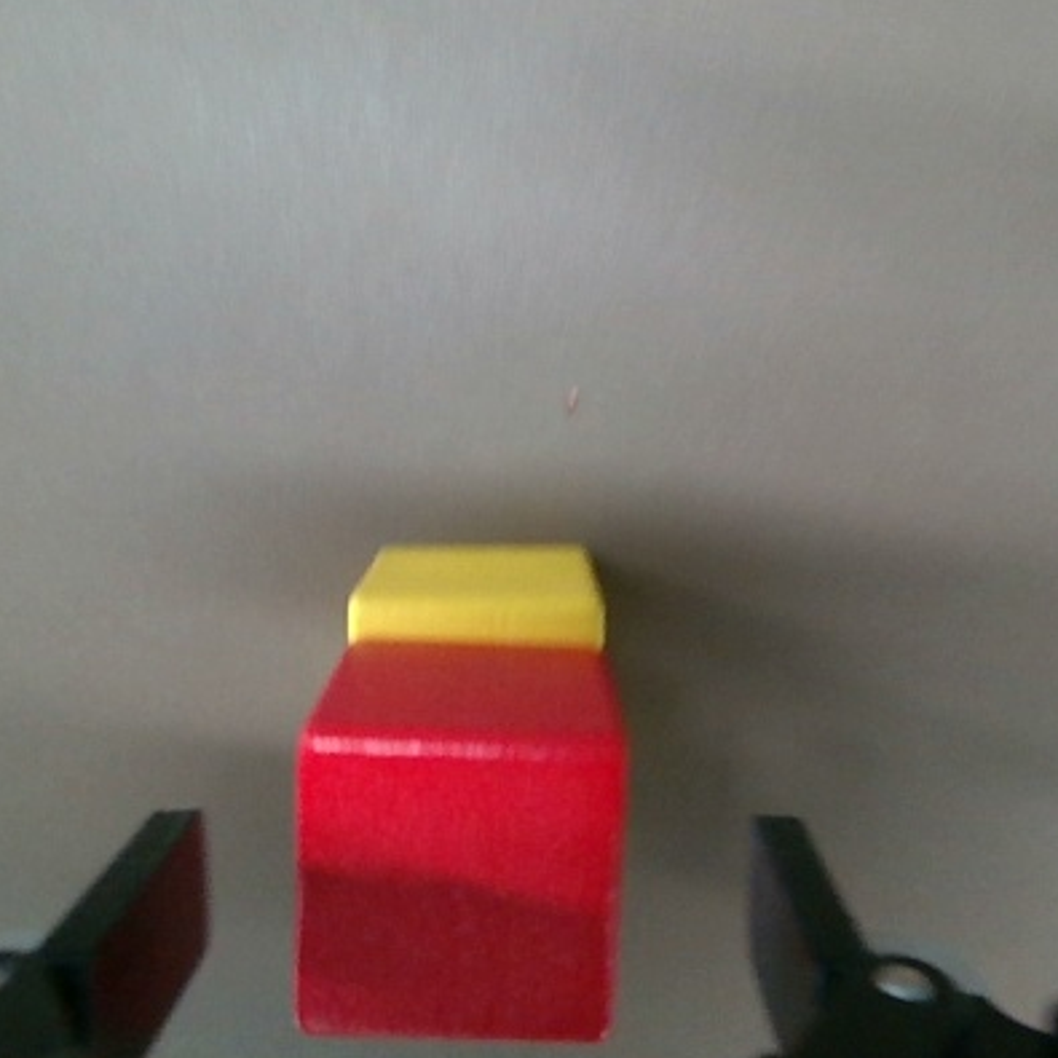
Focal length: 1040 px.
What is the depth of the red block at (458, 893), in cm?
16.6
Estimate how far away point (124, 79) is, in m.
0.231
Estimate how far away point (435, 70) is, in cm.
23.3
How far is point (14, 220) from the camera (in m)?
0.235
